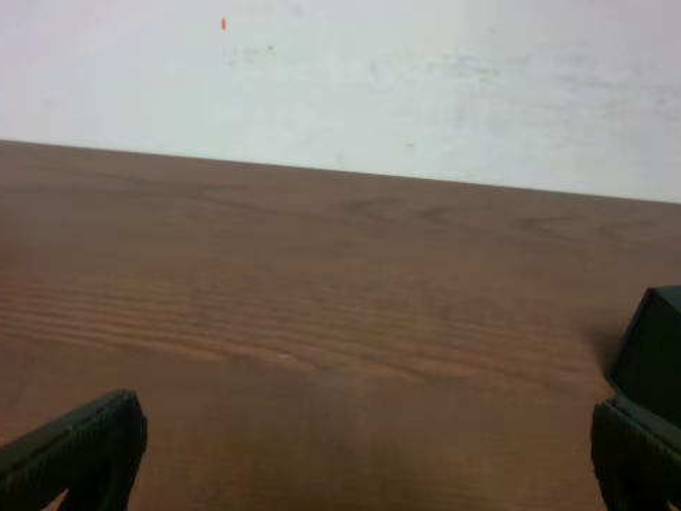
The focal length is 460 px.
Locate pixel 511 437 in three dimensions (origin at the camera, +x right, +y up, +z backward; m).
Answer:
(0.107, -0.113, -0.279)

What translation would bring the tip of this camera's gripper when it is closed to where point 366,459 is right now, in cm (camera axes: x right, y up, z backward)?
(1.0, -8.4, -17.1)

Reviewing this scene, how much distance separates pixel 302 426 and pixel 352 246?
8.50 inches

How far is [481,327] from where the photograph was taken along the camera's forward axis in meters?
0.366

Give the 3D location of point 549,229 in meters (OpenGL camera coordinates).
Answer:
(0.238, 0.030, -0.509)

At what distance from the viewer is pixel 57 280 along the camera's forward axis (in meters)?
0.399

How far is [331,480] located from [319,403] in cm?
5.3

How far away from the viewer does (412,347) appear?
1.132ft

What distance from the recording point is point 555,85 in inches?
20.67

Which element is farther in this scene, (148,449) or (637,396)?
(637,396)

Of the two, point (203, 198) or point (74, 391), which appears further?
point (203, 198)

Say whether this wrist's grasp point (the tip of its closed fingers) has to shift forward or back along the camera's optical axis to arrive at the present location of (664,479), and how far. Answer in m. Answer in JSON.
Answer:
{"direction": "back", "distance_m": 0.025}

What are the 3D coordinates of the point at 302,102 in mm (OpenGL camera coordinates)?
(-46, 190, -577)

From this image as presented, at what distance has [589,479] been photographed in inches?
10.08

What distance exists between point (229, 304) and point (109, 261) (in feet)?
0.422

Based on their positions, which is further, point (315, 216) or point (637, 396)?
point (315, 216)

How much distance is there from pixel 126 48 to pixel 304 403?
0.498 m

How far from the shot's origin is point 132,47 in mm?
569

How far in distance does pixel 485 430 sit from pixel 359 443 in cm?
8.0

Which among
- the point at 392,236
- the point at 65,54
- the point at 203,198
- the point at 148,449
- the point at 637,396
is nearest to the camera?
the point at 148,449

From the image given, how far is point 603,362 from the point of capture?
13.21 inches

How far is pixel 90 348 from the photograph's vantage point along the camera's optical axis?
33.4cm

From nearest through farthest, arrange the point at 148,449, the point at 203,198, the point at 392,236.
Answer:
the point at 148,449 < the point at 392,236 < the point at 203,198

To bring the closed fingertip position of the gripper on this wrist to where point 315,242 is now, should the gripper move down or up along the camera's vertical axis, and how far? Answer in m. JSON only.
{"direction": "up", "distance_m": 0.047}

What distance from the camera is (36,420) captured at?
0.926 ft

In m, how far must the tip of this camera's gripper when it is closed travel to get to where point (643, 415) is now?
0.052

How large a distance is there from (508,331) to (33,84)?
646mm
